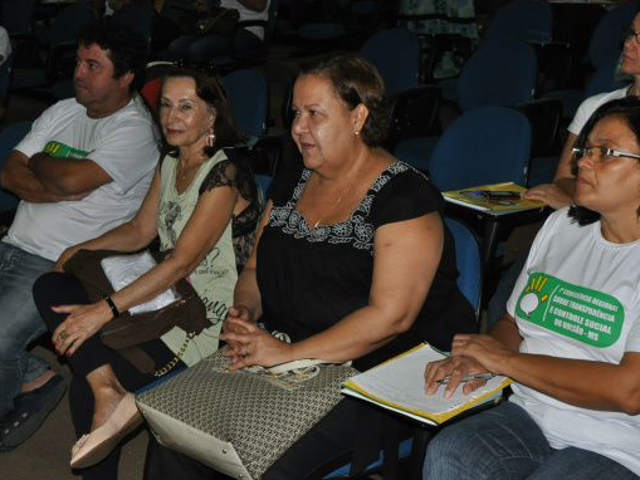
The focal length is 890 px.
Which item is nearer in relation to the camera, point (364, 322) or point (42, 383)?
point (364, 322)

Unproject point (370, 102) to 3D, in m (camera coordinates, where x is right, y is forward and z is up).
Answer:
(0.12, 2.15, 0.33)

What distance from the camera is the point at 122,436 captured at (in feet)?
7.54

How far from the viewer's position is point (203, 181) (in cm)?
250

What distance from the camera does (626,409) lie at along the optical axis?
169 centimetres

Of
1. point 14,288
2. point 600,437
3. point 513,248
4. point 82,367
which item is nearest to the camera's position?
point 600,437

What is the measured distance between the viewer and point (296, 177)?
2.33 metres

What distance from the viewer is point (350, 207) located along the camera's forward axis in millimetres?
2128

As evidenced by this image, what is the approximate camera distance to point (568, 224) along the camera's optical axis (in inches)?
80.5

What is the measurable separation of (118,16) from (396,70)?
101 inches

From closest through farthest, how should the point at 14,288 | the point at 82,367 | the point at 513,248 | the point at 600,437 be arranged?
1. the point at 600,437
2. the point at 82,367
3. the point at 14,288
4. the point at 513,248

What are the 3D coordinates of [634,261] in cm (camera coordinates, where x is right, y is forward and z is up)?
(65, 183, -5)

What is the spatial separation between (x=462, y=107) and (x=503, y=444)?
300cm

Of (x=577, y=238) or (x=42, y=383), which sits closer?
(x=577, y=238)

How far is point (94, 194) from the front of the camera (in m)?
2.97

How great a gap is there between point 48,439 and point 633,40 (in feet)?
7.72

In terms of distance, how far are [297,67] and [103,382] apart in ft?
3.15

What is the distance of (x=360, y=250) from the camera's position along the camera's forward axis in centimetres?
208

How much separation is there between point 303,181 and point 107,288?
657mm

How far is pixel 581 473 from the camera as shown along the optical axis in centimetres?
173

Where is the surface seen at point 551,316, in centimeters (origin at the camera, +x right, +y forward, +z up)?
(50, 192, -17)

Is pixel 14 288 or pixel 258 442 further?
pixel 14 288

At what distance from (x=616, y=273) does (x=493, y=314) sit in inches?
26.6
